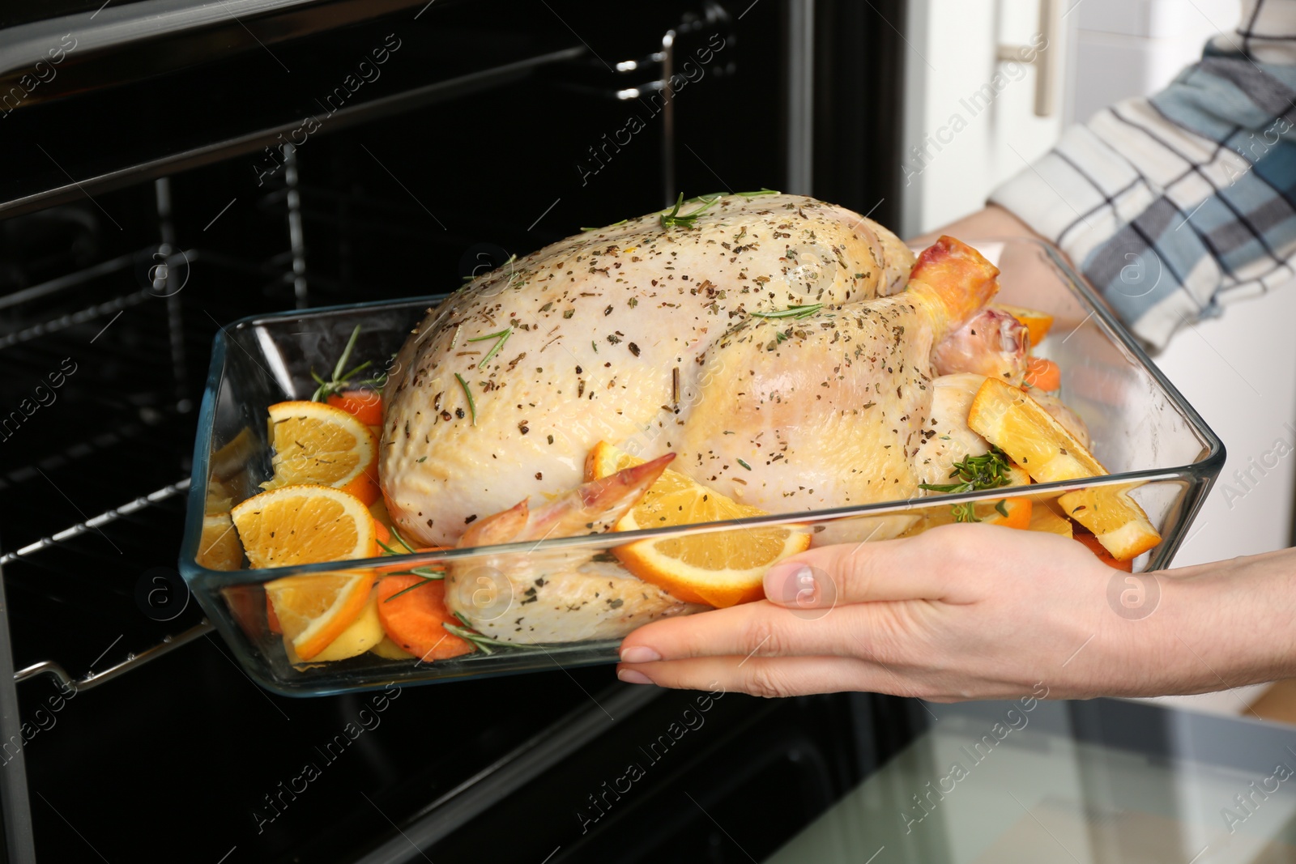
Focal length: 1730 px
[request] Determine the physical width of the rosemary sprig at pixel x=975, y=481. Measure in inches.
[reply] 0.9 inches
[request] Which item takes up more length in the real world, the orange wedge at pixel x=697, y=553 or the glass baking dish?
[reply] the glass baking dish
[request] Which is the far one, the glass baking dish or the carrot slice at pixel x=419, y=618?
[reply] the glass baking dish
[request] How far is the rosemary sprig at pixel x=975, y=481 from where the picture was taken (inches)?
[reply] 23.9 inches
